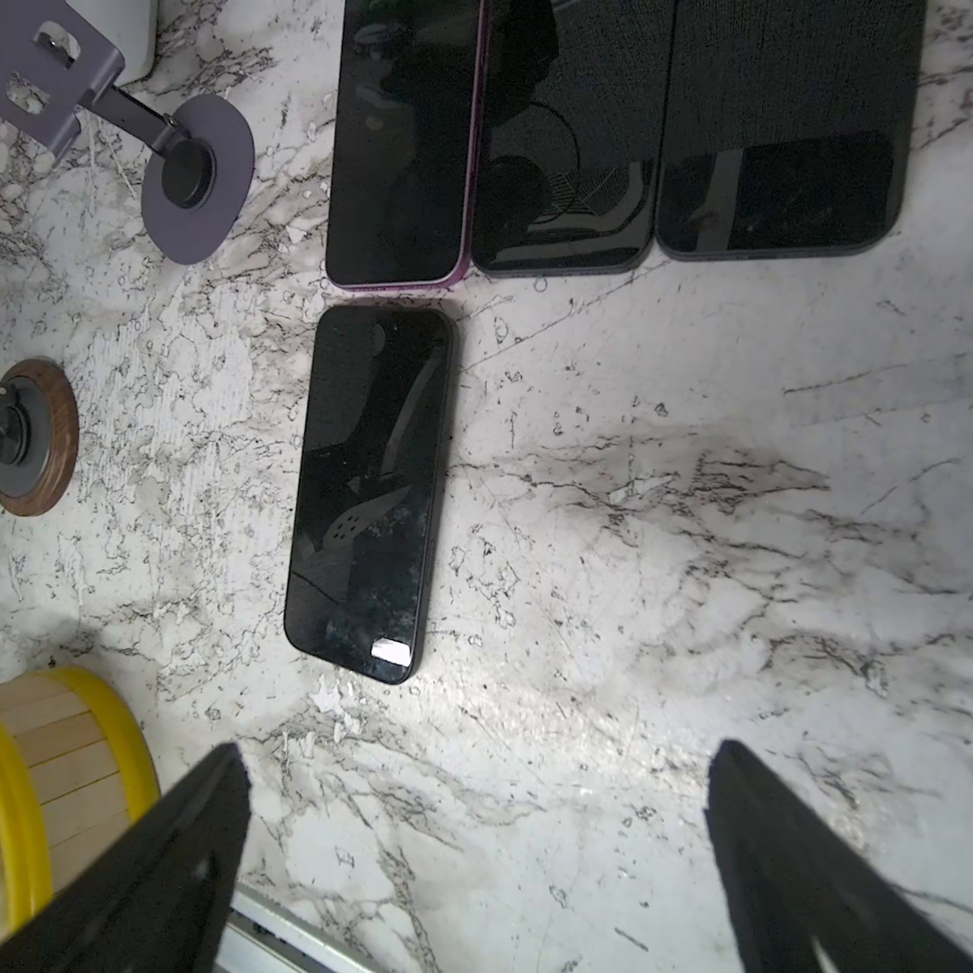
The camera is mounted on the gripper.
(1) If a grasp were aimed at the exact centre of this view, on which side of the gripper would the grey phone stand at pixel column 23, row 62 be, left or right?
A: left
B: right
Solution: A
(2) Suppose the left side of the image were blacked out. Would the part of the grey phone stand at pixel column 23, row 62 be hidden?
A: yes
B: no
Solution: A
